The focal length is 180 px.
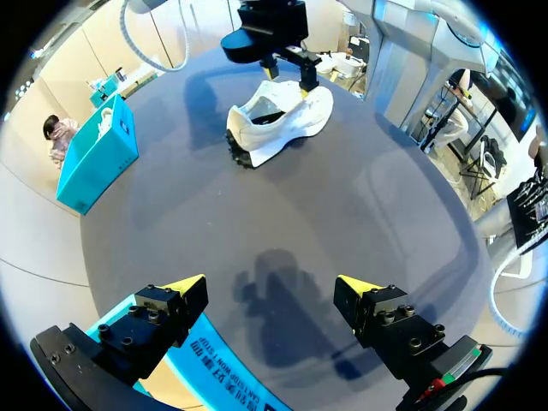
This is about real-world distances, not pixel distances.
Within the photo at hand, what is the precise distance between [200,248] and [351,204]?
0.286m

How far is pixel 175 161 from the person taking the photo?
14.99 inches

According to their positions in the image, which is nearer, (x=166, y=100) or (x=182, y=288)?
(x=182, y=288)

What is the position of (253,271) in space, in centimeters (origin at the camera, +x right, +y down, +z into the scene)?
(-3.1, 10.1, 28.2)

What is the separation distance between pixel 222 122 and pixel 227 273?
14.32 inches

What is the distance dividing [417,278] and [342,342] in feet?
0.616

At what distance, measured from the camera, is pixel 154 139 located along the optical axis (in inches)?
16.73

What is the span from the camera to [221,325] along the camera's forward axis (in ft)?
0.817

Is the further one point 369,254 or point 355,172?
point 355,172

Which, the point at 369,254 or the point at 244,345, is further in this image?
the point at 369,254

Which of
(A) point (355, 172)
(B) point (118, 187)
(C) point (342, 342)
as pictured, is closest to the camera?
(C) point (342, 342)

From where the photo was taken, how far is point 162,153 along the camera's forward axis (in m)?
0.397

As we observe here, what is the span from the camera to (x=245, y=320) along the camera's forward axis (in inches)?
9.91

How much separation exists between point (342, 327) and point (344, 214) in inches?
7.84

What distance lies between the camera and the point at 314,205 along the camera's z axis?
0.318 metres

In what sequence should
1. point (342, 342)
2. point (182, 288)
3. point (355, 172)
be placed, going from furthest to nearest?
point (355, 172), point (342, 342), point (182, 288)

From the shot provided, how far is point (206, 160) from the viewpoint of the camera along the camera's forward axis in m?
0.372

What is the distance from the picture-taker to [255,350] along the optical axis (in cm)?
23.0

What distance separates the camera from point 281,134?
0.326m

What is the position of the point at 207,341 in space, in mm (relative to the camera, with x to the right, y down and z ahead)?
(-110, 224, 234)

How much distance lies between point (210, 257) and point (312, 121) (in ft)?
1.112

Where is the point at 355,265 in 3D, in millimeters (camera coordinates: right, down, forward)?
(141, 95, 273)

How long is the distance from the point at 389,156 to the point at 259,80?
0.466m
